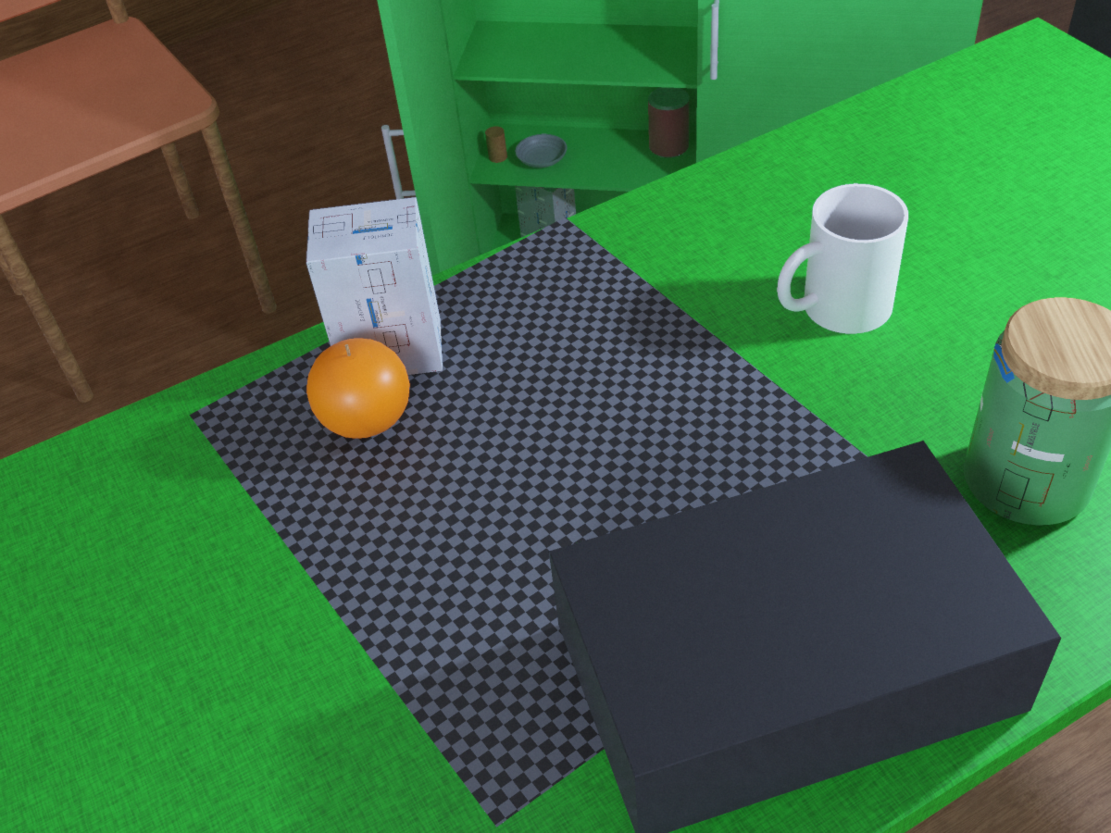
(1) If you stretched a string from the jar at pixel (1043, 413) straight to the box at pixel (376, 279), how long would it be, in inches?
Solution: 18.8 in
(2) Who's farther from the camera here, the jar at pixel (1043, 413) or point (342, 190)?
Solution: point (342, 190)
(3) Where along the depth axis is the box at pixel (376, 279), counting from the camera, in inches?
Solution: 36.5 in
(4) What is the distance between the camera and the mug at pixel (850, 267), in inches?
Solution: 37.4 in
(5) please estimate depth for point (748, 550)
I need it in inches.
Solution: 29.9 in
